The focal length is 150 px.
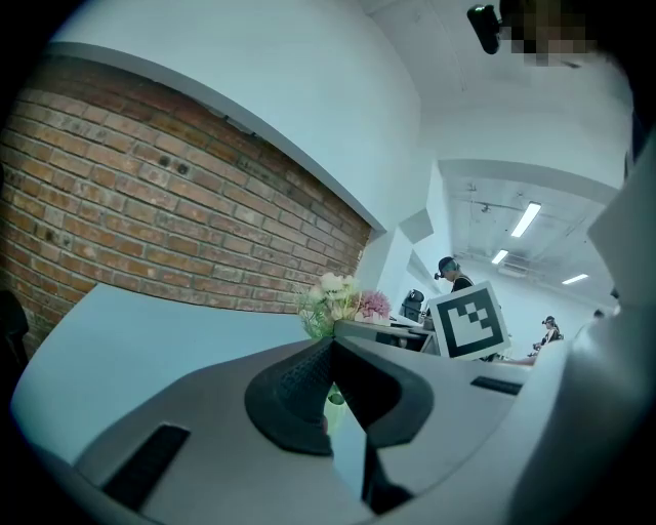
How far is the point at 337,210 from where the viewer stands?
84.8cm

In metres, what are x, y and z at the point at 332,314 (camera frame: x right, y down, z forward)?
(0.003, 0.078, 0.215)

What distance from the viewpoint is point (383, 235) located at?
1.03 metres

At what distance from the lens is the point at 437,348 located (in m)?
0.11

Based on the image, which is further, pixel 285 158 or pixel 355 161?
pixel 355 161

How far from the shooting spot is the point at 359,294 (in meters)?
0.23

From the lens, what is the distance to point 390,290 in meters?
1.11

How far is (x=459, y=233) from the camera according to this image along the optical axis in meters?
3.34

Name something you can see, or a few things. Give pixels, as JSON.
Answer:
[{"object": "pale green stem", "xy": [334, 401]}]

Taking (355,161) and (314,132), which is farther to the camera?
(355,161)

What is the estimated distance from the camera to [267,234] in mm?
611

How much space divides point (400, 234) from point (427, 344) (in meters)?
1.04

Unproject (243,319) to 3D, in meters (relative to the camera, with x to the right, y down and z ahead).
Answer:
(-0.343, 0.235, 0.543)

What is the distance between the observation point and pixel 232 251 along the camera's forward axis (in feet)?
1.74

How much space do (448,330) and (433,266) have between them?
2.68m

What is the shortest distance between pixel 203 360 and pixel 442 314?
1.548 feet

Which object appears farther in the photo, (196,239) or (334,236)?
(334,236)

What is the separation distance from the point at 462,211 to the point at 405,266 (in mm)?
2706
